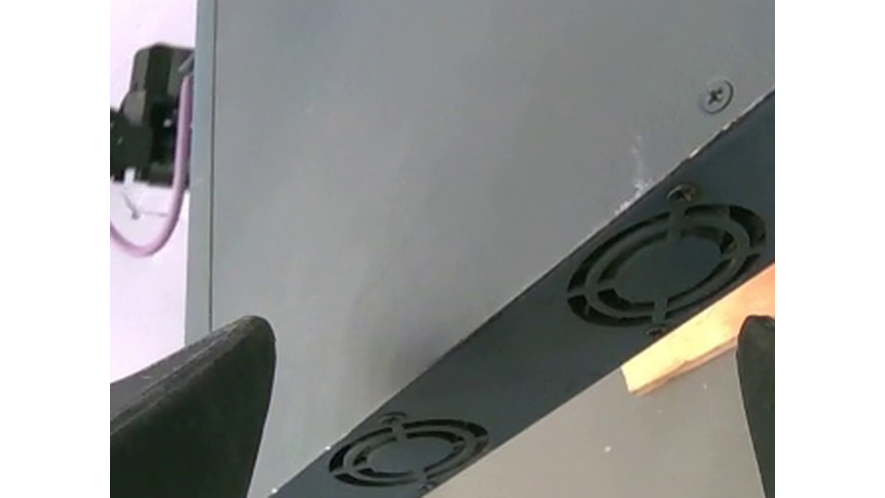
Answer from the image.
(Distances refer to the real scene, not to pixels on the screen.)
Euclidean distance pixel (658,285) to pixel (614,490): 0.37 m
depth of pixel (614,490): 0.47 m
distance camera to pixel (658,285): 0.14 m
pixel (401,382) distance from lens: 0.16 m
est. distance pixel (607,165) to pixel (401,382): 0.06 m
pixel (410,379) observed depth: 0.16 m
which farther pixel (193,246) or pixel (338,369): pixel (193,246)
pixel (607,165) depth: 0.13 m
